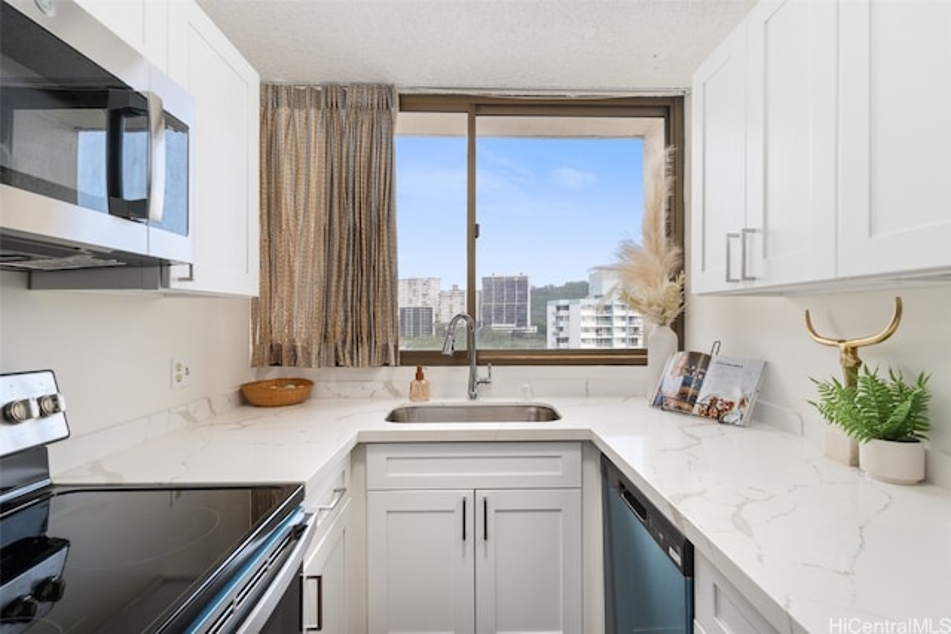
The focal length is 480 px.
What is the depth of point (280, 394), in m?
2.06
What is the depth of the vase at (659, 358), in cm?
210.2
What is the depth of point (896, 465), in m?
1.09
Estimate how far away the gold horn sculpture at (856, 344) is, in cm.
125.2
